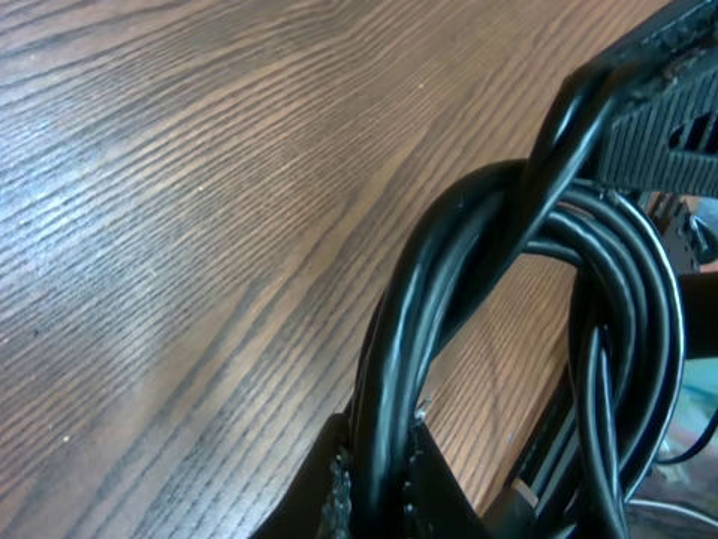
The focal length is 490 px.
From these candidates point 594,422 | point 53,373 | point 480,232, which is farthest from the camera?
point 53,373

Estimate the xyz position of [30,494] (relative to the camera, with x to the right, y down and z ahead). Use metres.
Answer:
(-0.116, 0.080, 0.176)

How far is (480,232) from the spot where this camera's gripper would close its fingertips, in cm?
4.5

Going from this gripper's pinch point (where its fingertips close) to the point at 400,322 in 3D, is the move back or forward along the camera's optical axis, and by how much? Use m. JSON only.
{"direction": "back", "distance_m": 0.017}

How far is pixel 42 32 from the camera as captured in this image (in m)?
0.193

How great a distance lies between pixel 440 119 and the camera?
0.309 m

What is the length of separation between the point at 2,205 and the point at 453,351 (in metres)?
0.231

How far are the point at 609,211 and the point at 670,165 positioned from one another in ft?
0.048

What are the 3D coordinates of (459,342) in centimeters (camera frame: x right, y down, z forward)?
(6.3, 4.5, 29.8)

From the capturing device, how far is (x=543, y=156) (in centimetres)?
8.9

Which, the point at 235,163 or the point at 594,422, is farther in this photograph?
the point at 235,163

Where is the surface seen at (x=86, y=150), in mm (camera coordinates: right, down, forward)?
(-108, -47, 197)

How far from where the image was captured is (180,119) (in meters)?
0.218

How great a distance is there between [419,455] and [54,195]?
0.179 metres

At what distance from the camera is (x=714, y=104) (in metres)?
0.088

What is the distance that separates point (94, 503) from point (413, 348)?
17.1cm

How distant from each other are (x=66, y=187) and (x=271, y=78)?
108 mm

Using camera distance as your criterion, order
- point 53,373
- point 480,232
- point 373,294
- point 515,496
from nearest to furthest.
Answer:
1. point 480,232
2. point 53,373
3. point 373,294
4. point 515,496

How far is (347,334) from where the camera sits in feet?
0.835

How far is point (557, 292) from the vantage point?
35.8cm

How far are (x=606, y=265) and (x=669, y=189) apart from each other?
0.80 inches

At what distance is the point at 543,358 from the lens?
34.1 centimetres

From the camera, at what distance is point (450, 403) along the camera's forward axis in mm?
289

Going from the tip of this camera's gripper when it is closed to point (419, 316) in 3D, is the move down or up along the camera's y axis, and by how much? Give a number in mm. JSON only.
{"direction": "up", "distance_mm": 26}

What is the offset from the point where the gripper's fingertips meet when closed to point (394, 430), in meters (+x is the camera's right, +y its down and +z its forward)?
(0.001, -0.009, -0.021)

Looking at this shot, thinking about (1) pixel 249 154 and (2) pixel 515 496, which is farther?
(2) pixel 515 496

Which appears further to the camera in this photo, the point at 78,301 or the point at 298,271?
the point at 298,271
